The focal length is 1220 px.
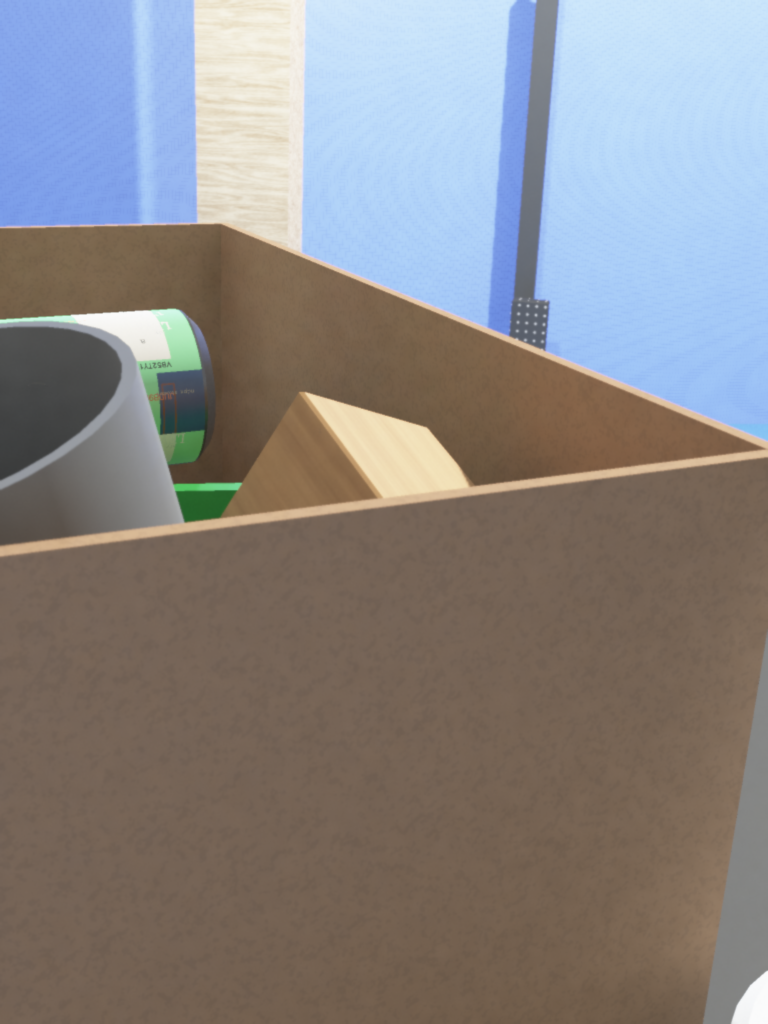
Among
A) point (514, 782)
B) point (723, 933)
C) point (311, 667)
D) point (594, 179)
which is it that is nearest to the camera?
point (311, 667)

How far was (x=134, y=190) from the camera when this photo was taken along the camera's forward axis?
2.99 metres

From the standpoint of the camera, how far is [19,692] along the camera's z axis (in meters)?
0.20

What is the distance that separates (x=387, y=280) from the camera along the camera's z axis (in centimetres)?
314.3

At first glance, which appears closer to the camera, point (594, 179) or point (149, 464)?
point (149, 464)

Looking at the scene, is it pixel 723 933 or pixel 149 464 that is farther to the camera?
pixel 723 933

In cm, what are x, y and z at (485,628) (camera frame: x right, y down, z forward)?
(2.0, 2.3, 24.4)

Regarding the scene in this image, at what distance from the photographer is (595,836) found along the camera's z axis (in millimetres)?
279

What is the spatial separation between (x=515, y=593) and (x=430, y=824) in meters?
0.05

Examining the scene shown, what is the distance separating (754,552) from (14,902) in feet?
0.55

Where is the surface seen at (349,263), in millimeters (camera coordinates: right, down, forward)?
(-88, -632, 3116)

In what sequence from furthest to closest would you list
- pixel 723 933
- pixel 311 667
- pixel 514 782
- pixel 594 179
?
pixel 594 179 → pixel 723 933 → pixel 514 782 → pixel 311 667

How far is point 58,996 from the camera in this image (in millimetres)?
229

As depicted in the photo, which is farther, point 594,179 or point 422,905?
point 594,179

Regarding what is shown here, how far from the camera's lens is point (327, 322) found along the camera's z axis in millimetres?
479

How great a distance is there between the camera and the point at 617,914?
0.955 ft

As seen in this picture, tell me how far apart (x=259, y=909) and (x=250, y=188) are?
2.45 meters

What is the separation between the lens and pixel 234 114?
99.19 inches

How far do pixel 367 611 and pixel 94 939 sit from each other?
0.260ft

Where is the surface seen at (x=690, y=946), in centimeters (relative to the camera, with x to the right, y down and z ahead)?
(7.7, 10.9, 30.7)

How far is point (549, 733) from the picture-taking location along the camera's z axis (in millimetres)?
262

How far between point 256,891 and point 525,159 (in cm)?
291.2

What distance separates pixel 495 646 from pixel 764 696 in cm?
31.0
